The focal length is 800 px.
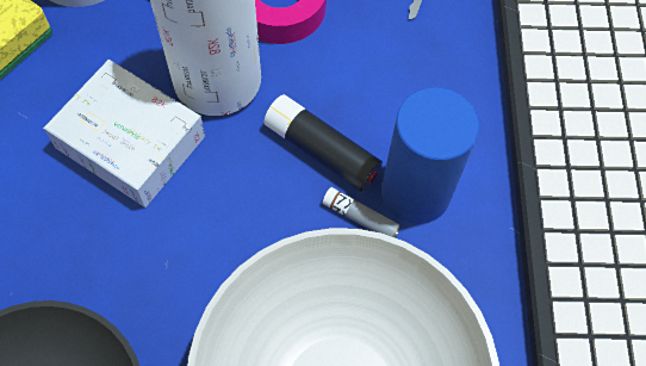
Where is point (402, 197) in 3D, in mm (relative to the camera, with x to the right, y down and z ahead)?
(42, 8, 425)

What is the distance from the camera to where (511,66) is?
0.478m

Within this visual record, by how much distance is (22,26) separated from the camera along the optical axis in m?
0.470

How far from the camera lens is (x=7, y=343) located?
0.404 metres

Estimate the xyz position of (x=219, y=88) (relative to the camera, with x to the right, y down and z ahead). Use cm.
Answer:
(-5.7, -5.2, 44.3)

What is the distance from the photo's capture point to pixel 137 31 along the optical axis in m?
0.499

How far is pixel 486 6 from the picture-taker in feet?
1.686

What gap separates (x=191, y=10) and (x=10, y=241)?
17.0cm

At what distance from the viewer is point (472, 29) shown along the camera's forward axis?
0.506m

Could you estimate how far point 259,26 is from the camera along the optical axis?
0.486m

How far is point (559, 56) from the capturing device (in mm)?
478

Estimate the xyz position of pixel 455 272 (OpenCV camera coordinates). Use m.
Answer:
(0.073, 0.049, 0.438)

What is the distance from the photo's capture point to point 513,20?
0.492 meters
